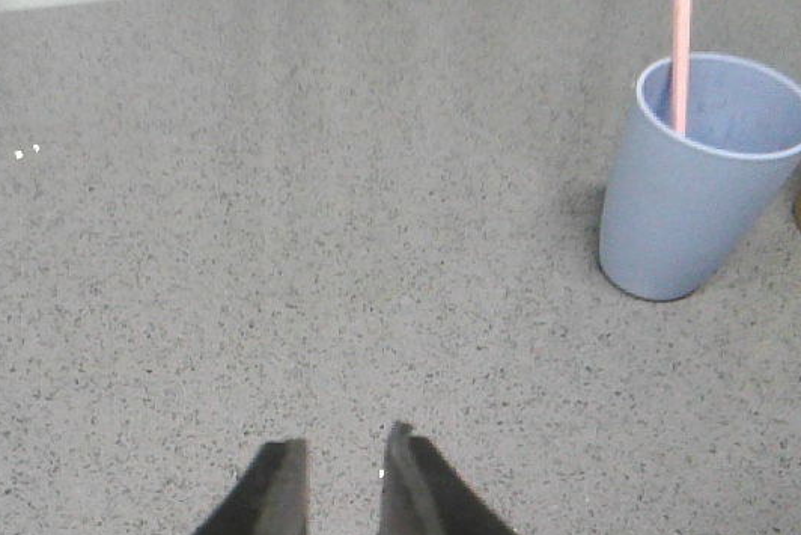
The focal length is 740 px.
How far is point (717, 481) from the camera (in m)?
0.329
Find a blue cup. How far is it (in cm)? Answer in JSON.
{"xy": [685, 196], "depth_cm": 32.8}
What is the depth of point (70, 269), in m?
0.403
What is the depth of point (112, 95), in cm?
50.6
